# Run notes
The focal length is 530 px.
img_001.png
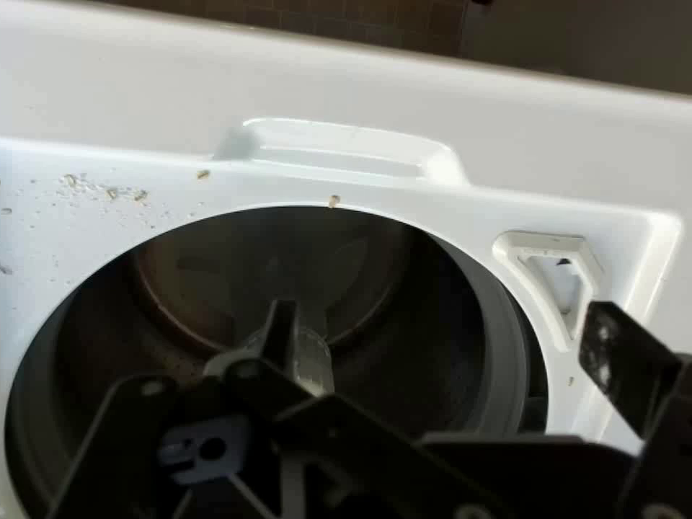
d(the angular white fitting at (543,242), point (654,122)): 11.0cm.
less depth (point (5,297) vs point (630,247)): Point (5,297).
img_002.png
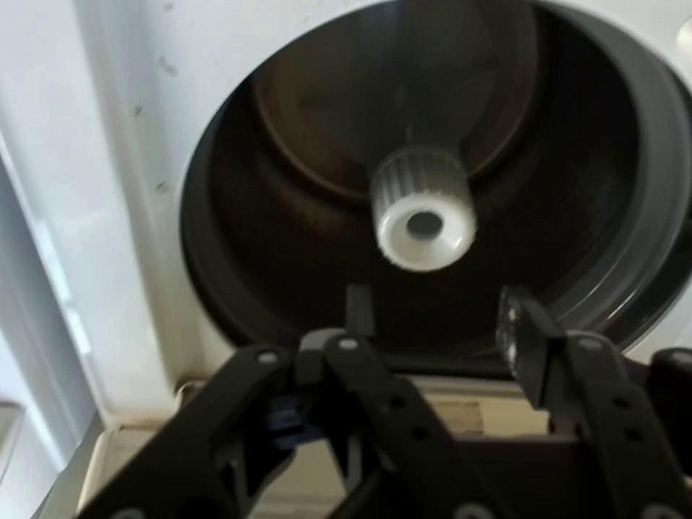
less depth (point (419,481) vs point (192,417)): Point (419,481).
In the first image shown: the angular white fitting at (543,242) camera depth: 41.3cm.
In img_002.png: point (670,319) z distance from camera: 50.3cm.
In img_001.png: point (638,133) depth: 36.9cm.
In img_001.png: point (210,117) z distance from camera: 32.2cm.
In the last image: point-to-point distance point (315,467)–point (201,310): 20.2cm.
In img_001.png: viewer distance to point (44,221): 34.3cm.
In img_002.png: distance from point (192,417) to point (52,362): 53.4cm.
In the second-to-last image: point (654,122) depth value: 36.7cm.
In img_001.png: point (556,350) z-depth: 46.7cm.
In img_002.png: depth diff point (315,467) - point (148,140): 14.7cm.
